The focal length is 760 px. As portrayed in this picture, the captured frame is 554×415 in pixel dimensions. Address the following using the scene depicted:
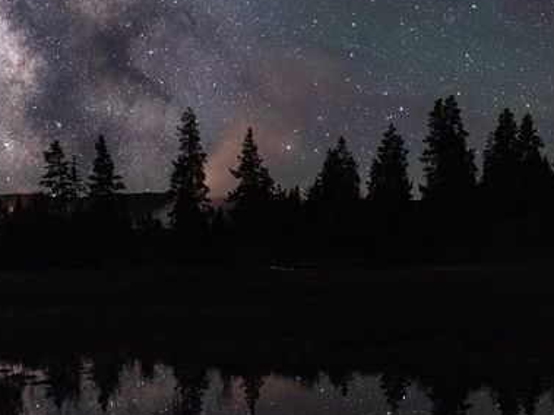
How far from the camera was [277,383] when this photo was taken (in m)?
19.7

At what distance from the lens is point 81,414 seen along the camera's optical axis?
53.1 ft

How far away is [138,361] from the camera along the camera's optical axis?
23.0 metres

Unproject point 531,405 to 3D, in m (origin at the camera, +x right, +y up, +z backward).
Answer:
(5.59, -4.36, -16.40)

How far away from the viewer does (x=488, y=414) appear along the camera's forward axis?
15.8 m

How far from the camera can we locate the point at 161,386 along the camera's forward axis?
19320mm

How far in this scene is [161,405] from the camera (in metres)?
17.0

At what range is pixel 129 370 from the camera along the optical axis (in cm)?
2161

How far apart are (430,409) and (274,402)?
3577mm

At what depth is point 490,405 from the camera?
16.5m

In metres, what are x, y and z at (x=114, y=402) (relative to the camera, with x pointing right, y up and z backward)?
(-3.72, -4.49, -17.34)

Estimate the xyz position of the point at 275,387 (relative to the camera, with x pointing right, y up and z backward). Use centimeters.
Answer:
(-4, -460, -1914)

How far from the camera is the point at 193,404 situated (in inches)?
674
